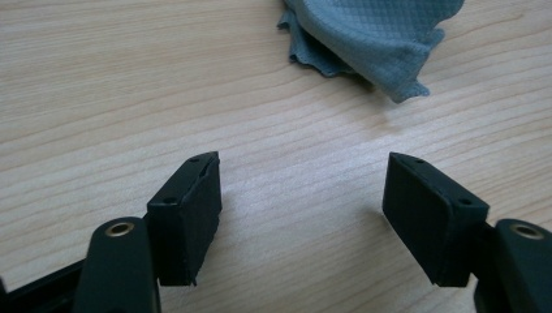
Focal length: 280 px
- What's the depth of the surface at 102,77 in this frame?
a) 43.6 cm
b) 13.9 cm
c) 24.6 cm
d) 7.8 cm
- b
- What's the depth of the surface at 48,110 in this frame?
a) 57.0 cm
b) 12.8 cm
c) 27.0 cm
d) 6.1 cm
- b
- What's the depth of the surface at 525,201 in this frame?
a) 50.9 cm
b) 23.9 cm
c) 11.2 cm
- c
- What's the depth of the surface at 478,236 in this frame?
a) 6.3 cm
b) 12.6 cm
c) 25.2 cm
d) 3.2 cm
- a
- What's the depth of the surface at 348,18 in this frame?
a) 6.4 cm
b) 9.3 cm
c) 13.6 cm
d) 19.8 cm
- c
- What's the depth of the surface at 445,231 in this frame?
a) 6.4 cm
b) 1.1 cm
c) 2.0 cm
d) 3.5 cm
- a
